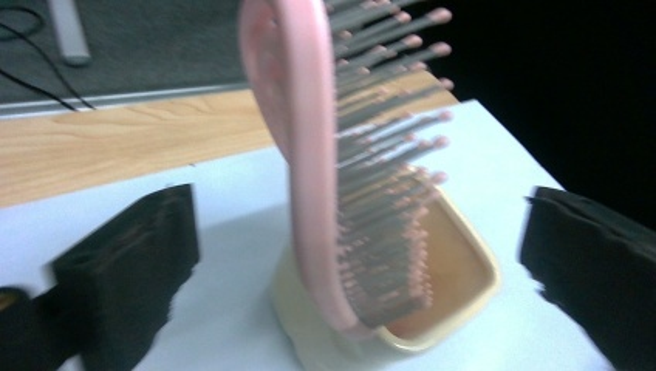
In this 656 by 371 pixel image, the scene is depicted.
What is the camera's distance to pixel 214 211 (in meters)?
0.25

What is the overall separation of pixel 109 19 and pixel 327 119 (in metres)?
1.58

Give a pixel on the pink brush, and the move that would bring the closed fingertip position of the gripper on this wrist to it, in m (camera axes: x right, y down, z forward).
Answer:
[325,155], offset (-0.010, -0.012, -0.064)

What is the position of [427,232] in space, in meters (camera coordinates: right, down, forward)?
(0.058, 0.027, 0.196)

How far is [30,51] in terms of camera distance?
1.06 metres

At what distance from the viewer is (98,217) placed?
22.5cm

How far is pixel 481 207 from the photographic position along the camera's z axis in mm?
351

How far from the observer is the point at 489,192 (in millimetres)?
369

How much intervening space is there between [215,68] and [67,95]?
1.578 ft

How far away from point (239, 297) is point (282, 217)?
2.81 inches

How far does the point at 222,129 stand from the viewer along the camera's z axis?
0.33 meters

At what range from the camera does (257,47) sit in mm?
82

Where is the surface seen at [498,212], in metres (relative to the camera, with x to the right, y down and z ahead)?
(0.181, 0.028, 0.355)

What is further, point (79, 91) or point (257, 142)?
point (79, 91)

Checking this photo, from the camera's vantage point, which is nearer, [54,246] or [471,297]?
[471,297]

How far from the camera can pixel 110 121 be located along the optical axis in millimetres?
294

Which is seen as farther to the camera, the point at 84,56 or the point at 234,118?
the point at 84,56

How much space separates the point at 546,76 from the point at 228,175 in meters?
0.68
